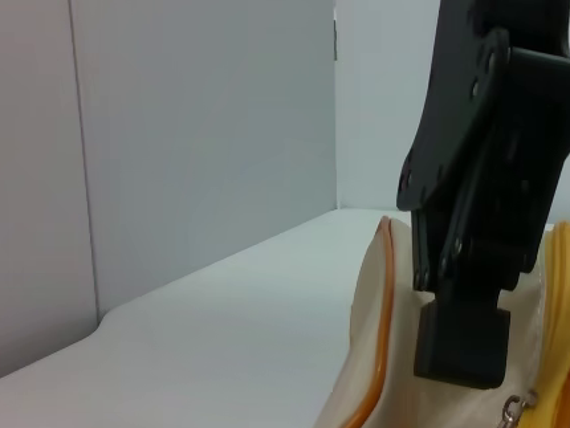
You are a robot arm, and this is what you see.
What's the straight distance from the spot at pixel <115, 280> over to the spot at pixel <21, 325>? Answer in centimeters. 9.1 cm
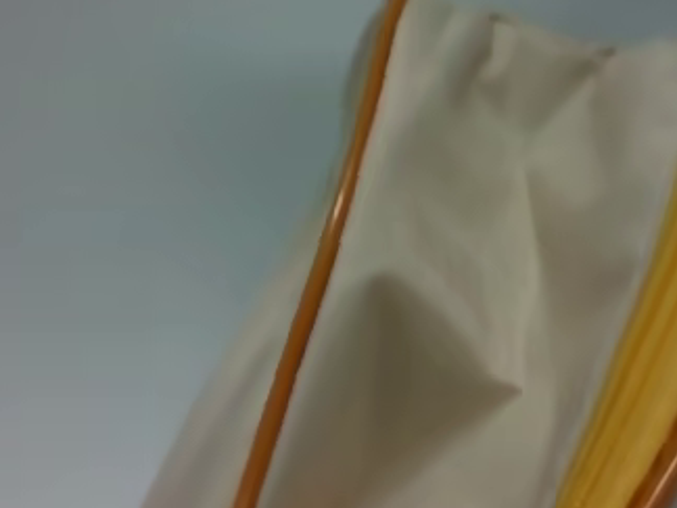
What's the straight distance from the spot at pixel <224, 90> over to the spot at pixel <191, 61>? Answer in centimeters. 2.0 cm
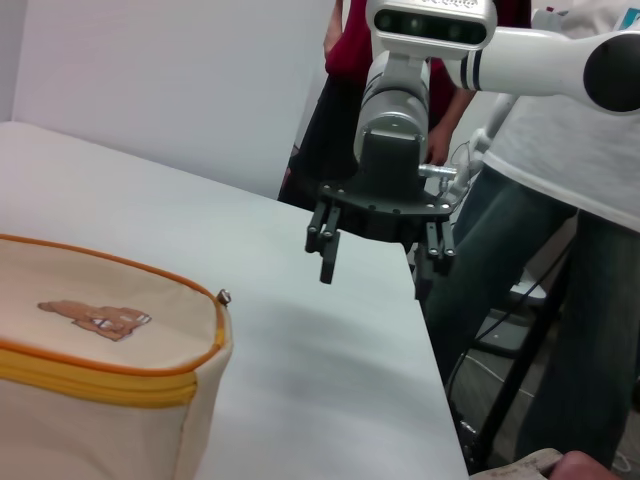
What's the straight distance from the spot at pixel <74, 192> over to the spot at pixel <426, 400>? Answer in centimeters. 45.9 cm
